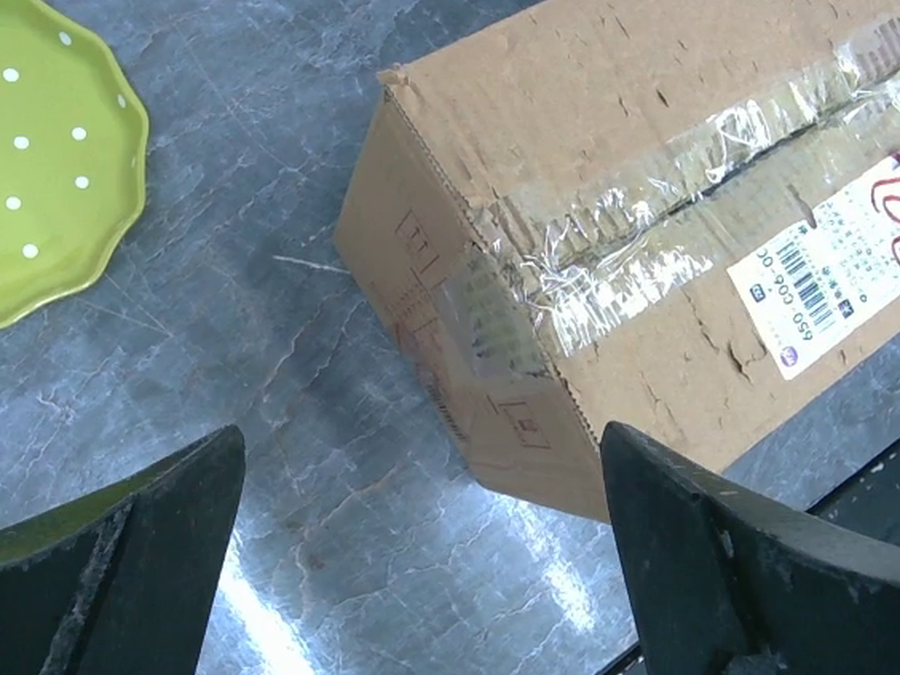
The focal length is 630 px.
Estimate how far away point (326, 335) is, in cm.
38.7
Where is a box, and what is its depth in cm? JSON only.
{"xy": [583, 179], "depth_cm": 22.6}
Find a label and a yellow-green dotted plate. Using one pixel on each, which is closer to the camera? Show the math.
Label: pixel (838, 265), depth ~ 25.4 cm
Yellow-green dotted plate: pixel (26, 115), depth ~ 34.9 cm
Depths: 25.4 < 34.9
Closer to the camera: label
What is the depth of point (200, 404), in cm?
36.4
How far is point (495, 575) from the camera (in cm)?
39.6
